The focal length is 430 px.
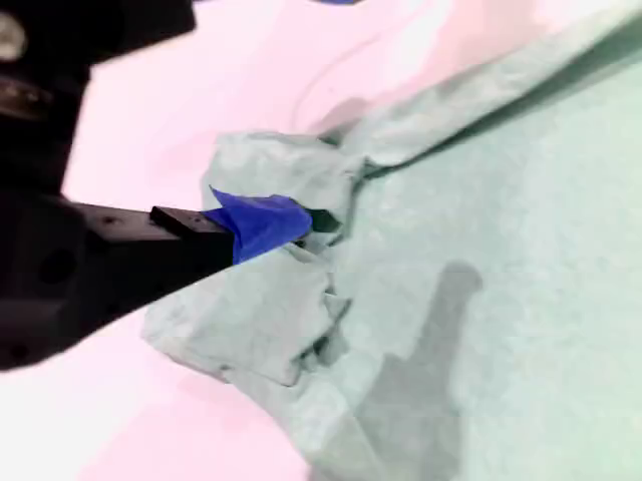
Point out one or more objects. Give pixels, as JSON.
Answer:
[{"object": "tshirt", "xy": [501, 251]}]

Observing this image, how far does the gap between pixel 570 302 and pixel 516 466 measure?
0.179 feet

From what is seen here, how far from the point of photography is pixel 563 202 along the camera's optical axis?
13.7 cm

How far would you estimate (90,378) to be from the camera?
0.27 m

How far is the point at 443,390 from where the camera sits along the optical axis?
14.3 centimetres

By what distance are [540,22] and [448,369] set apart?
0.449 ft

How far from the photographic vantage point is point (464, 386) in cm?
14.0

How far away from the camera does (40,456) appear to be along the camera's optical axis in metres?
0.28

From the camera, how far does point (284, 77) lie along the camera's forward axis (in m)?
0.23

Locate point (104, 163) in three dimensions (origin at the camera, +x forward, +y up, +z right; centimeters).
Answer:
(32.6, 5.6, -17.7)

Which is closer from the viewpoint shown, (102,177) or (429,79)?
(429,79)

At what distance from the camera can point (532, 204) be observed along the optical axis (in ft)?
0.47

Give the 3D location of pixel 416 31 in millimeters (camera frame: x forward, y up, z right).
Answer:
(188, 95, 31)

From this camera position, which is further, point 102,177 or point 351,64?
point 102,177

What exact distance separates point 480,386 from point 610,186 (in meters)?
0.08

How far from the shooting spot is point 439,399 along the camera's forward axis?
0.14 m

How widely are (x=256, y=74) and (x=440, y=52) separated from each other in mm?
115
